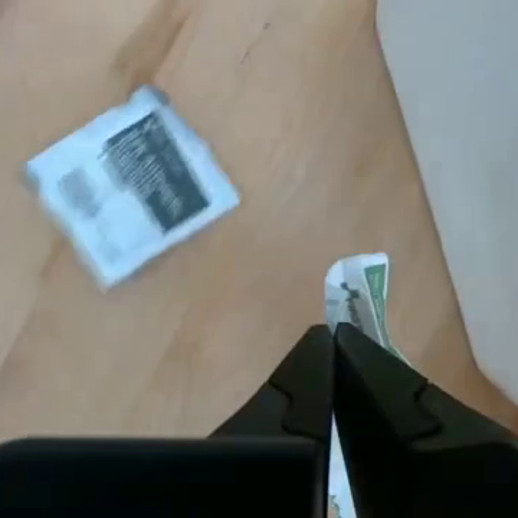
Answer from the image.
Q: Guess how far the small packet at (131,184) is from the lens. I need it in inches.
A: 6.1 in
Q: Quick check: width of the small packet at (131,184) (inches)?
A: 2.2 in
